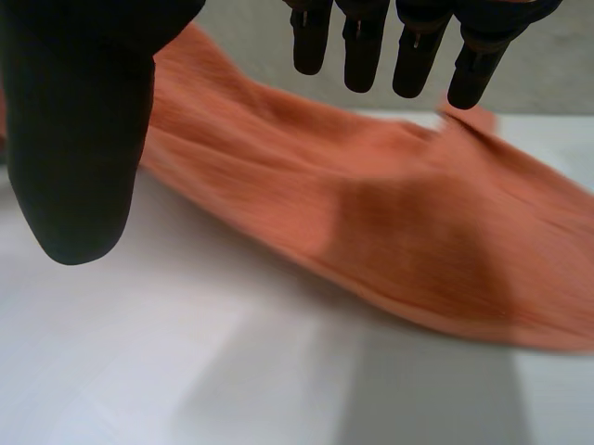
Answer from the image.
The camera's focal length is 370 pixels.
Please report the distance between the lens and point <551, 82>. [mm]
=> 548
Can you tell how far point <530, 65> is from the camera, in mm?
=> 547
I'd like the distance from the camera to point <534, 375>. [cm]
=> 18.5
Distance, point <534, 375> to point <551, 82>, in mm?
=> 535
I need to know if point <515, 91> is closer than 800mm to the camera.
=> Yes.
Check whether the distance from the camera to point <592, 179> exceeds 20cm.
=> Yes.
